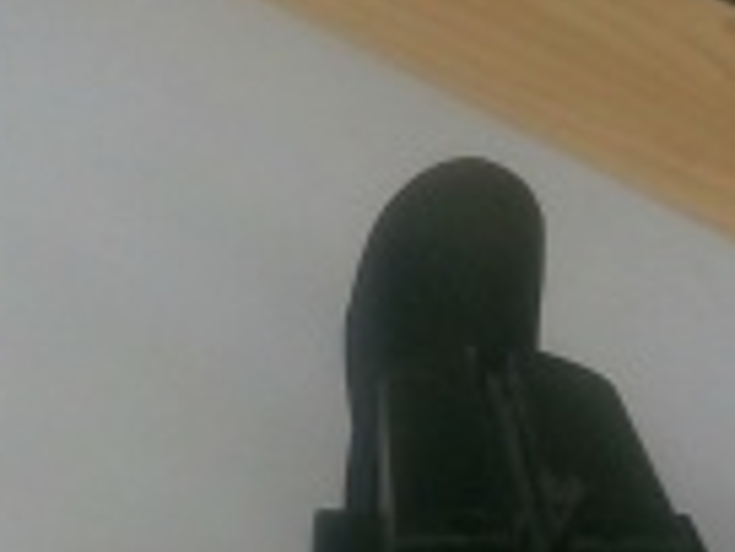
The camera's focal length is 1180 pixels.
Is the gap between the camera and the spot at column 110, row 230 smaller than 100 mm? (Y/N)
N

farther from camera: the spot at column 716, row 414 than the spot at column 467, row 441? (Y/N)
Y

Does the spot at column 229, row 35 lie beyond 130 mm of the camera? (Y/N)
Y

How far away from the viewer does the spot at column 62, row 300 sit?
Around 267 mm

